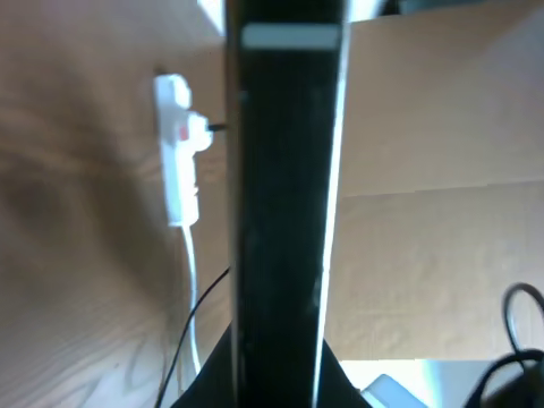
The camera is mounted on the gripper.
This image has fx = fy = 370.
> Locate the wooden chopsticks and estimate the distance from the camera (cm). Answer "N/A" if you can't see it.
N/A
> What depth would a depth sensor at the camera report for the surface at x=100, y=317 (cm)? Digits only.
34.5
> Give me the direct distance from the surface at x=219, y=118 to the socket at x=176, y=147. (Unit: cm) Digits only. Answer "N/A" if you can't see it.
33.3
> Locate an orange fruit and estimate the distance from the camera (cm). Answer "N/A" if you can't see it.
N/A
